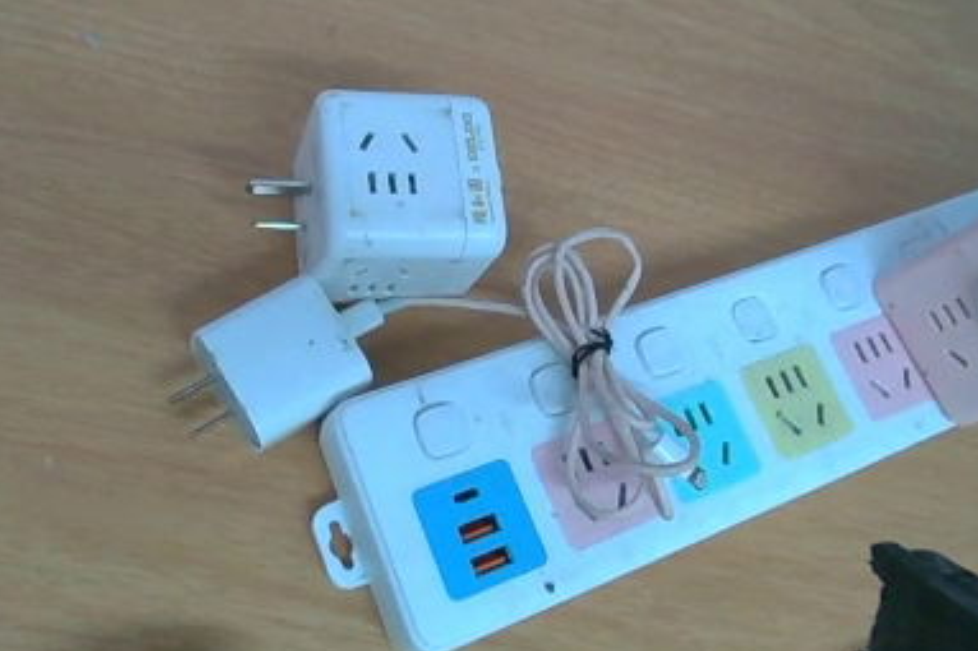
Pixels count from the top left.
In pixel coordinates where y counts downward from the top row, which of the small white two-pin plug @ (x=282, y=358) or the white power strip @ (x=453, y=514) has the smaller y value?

the small white two-pin plug

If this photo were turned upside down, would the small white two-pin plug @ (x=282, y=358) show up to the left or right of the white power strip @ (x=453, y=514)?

right

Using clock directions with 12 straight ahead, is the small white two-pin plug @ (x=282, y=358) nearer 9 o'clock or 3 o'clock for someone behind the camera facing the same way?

9 o'clock

